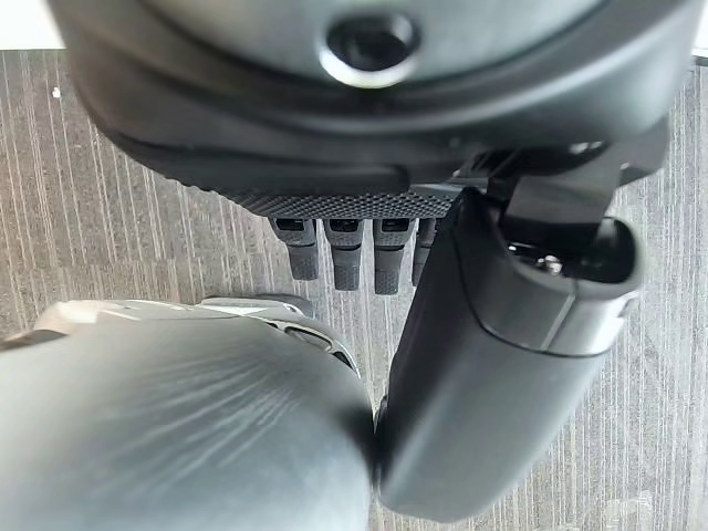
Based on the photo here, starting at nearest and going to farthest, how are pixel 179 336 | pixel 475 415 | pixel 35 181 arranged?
pixel 475 415
pixel 179 336
pixel 35 181

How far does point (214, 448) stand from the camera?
0.215 feet

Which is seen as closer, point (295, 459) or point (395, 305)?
point (295, 459)

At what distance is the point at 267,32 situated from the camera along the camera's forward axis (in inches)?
1.59

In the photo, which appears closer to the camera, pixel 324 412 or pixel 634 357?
pixel 324 412

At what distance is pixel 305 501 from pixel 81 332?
0.08 metres

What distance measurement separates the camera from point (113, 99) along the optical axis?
0.05 metres

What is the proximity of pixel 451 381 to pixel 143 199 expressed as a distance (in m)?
0.68

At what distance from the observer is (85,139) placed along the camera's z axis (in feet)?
1.83

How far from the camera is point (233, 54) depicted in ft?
0.14

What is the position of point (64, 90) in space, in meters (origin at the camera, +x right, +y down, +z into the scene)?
(-0.505, -0.311, 0.548)

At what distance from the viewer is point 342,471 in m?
0.08

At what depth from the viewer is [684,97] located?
683mm

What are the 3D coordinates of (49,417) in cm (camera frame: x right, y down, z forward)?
(-5.9, 2.6, 6.2)

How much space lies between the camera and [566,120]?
0.04m

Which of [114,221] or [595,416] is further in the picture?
[595,416]

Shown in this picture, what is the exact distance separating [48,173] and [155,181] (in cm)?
16.8

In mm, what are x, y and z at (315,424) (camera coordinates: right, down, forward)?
(-13, 35, 80)

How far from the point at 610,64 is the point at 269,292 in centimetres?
63.4

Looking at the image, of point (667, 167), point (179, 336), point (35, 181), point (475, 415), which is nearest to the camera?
point (475, 415)

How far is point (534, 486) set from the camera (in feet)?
2.30

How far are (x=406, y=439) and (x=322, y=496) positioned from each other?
0.02 m

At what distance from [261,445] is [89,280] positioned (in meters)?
0.69
